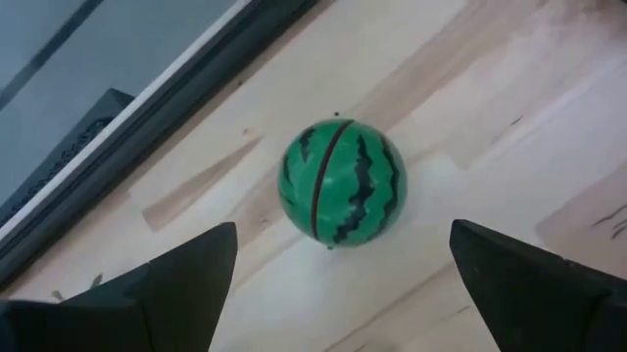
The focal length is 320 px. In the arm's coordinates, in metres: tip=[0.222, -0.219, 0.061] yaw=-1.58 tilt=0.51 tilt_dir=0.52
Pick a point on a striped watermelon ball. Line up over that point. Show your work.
Striped watermelon ball: pixel (342, 183)
Spot straight below the gripper: (355, 226)
Gap right in the picture: about -0.004 m
Gap up in the picture: about 0.018 m
Picture right, in the arm's axes = (cos(yaw), sin(yaw)) = (cos(-1.58), sin(-1.58)) = (-0.009, -1.000)
Picture up, in the arm's axes = (-sin(yaw), cos(yaw)) = (1.000, -0.009)
Move = gap right * picture right + gap up * picture up = -0.004 * (-0.009, -1.000) + 0.018 * (1.000, -0.009) = (0.018, 0.004) m
Goal = tip + move = (0.222, -0.219) + (0.018, 0.004) = (0.240, -0.215) m
Length of the move = sqrt(0.018^2 + 0.004^2) = 0.018 m
Lined up to begin with (within 0.02 m)? 0.018 < 0.02, so yes
